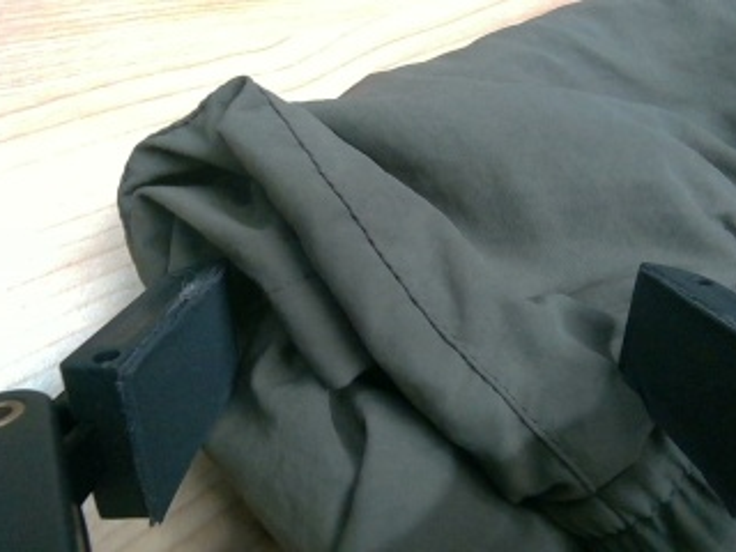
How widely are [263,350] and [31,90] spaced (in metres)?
0.101

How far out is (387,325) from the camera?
83 mm

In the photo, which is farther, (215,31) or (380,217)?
(215,31)

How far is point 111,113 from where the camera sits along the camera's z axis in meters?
0.136

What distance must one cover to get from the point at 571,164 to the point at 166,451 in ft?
0.321

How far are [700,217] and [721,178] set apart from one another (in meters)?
0.028

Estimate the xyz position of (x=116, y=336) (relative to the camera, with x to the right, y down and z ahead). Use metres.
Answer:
(-0.034, 0.008, 0.069)

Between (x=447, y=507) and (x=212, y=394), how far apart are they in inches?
1.70

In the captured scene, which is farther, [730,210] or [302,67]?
[302,67]

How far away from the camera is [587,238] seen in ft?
0.355

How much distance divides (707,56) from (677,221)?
4.15 inches

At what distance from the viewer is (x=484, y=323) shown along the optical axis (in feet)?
0.288

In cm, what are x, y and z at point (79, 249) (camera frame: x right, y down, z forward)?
(-6.7, -0.6, 11.7)

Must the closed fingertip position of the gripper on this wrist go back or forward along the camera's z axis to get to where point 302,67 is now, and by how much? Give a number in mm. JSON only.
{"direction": "forward", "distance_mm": 51}

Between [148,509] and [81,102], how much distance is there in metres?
0.114

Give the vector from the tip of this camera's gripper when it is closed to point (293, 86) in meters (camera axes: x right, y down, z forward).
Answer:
(-0.037, -0.067, 0.046)

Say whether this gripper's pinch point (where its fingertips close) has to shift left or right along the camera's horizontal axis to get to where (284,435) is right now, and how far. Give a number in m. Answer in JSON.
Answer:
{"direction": "left", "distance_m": 0.028}

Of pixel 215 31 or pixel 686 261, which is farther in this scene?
pixel 215 31

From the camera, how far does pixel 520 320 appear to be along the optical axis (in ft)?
0.294

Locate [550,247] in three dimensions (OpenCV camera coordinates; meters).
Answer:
(0.039, -0.006, 0.104)

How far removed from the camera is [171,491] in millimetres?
72

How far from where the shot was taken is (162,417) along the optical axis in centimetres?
7.0

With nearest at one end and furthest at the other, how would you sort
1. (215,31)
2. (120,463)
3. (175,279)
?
(120,463)
(175,279)
(215,31)

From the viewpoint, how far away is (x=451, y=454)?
8.4cm

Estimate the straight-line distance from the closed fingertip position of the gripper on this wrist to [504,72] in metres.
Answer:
0.086

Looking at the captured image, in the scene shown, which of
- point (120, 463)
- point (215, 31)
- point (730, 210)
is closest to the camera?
point (120, 463)

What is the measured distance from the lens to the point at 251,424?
0.088 m
